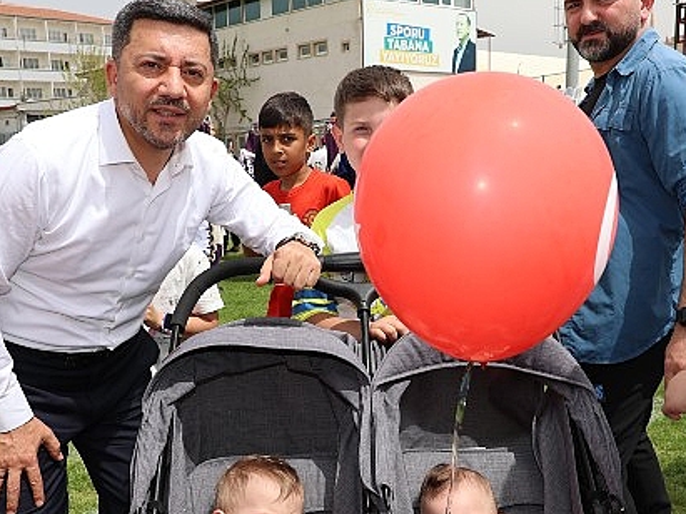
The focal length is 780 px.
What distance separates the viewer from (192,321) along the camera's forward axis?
3.82m

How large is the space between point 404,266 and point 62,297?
4.17ft

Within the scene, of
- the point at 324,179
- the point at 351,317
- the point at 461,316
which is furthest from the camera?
the point at 324,179

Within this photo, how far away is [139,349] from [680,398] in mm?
1822

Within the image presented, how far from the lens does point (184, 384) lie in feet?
8.16

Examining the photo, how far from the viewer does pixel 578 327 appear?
2.74m

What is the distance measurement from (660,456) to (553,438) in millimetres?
2560

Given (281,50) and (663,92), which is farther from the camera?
(281,50)

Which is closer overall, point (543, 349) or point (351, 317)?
point (543, 349)

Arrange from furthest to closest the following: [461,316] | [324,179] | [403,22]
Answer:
[403,22] → [324,179] → [461,316]

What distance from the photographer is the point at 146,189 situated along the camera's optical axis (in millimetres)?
2528

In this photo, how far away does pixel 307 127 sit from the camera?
480 cm

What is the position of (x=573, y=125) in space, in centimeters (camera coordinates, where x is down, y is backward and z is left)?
(-30, -176, -52)

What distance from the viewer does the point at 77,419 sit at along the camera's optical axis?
261 cm

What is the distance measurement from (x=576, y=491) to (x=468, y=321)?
35.5 inches

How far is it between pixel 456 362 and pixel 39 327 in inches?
52.4

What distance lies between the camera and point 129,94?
7.87 ft

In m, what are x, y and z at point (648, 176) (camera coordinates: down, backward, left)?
(-0.27, -2.61, -1.03)

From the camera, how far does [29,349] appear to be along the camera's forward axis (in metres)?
2.51

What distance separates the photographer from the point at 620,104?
2646 mm

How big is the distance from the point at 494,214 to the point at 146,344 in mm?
1690

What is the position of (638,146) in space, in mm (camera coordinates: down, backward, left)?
(-374, -2613, -995)

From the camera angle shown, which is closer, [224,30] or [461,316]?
[461,316]
